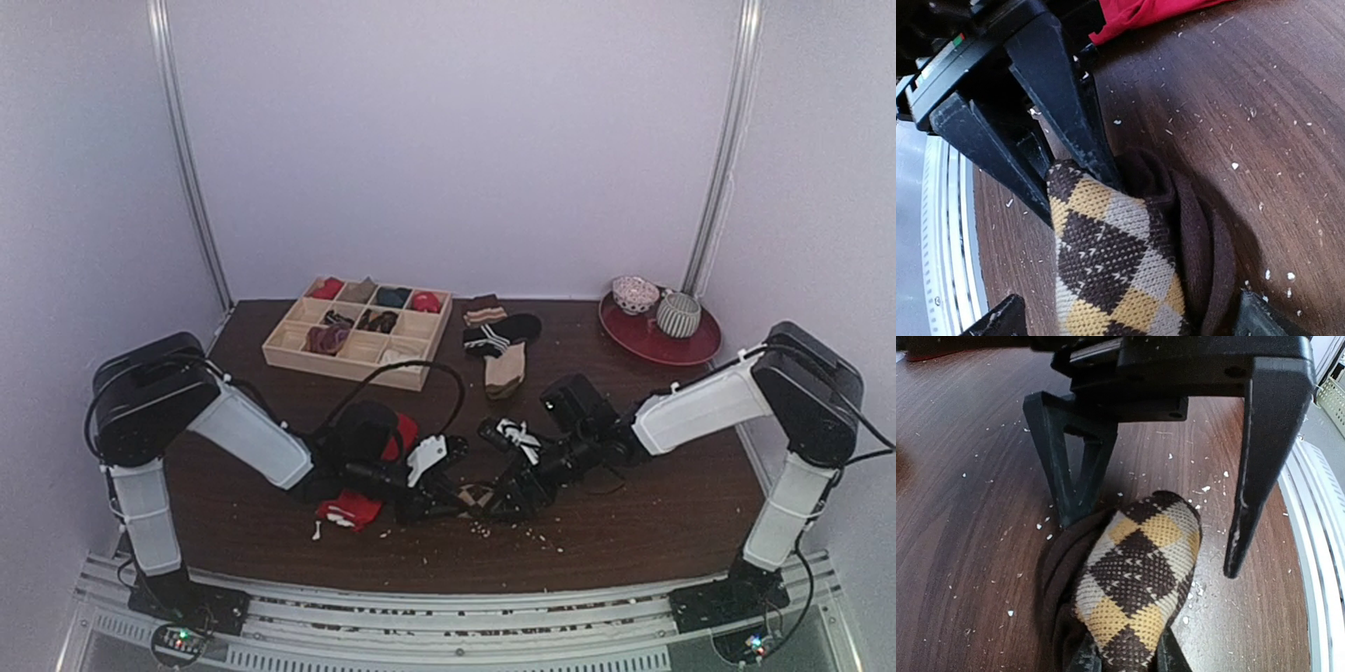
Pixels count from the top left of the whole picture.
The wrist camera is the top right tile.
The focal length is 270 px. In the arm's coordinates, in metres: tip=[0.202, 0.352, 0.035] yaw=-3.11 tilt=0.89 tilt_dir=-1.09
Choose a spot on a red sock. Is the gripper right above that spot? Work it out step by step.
Red sock: pixel (1185, 0)
Spot straight below the gripper: (1130, 311)
Gap right in the image ≈ 0.039 m
Gap up in the image ≈ 0.172 m
Image right, in the arm's axes = (cos(yaw), sin(yaw)) = (cos(-3.11), sin(-3.11)) = (-1.000, -0.032)
Image up, in the arm's axes = (-sin(yaw), cos(yaw)) = (0.032, -1.000)
Move = gap right × image right + gap up × image up = 0.039 × (-1.000, -0.032) + 0.172 × (0.032, -1.000) = (-0.033, -0.173) m
Goal = tip + move = (0.202, 0.352) + (-0.033, -0.173) = (0.169, 0.179) m
Length of the move = √((-0.033)² + (-0.173)²) = 0.176 m
Lined up (within 0.02 m)? 0.176 ≥ 0.02, so no
